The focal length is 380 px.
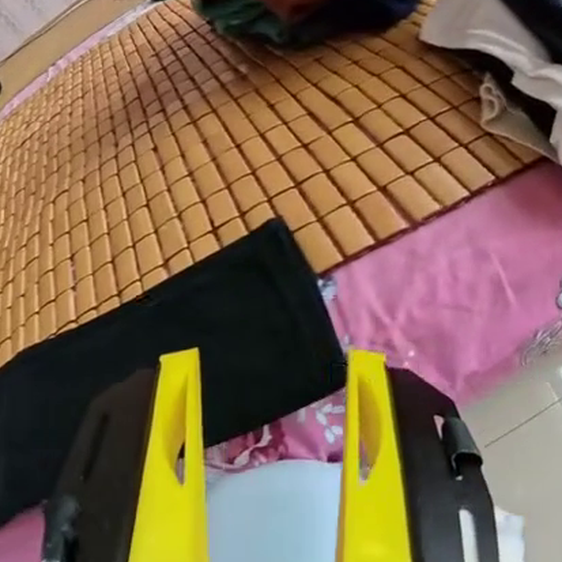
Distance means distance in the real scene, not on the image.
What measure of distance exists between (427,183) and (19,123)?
2.453 ft

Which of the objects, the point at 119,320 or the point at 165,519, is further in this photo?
the point at 119,320

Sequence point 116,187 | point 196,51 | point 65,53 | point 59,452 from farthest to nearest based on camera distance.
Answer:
point 65,53, point 196,51, point 116,187, point 59,452

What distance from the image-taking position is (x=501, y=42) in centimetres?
20.4

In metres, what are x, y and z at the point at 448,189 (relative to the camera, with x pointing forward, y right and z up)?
(0.225, 0.103, 0.059)

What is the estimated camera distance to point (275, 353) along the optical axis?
0.210 metres

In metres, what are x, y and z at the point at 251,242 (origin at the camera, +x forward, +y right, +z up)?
(0.243, -0.019, 0.024)

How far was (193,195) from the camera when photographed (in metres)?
0.296

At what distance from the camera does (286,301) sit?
8.59 inches

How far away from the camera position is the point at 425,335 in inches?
7.89

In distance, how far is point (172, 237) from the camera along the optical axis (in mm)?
280

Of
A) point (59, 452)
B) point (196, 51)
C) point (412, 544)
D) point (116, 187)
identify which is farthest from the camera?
point (196, 51)

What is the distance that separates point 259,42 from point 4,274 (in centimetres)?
38.2

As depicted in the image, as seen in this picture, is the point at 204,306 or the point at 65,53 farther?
the point at 65,53

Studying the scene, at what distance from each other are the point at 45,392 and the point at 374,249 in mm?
255

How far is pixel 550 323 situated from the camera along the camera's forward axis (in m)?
0.204

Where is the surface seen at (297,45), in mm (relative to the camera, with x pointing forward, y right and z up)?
(359, 18, 242)

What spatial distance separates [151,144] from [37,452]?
0.294 m

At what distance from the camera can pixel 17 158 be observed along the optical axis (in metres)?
0.517

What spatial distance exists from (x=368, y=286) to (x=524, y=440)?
532mm

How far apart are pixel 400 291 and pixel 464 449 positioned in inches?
5.52

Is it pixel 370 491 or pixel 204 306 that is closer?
pixel 370 491

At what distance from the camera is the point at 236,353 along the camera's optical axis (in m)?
0.216
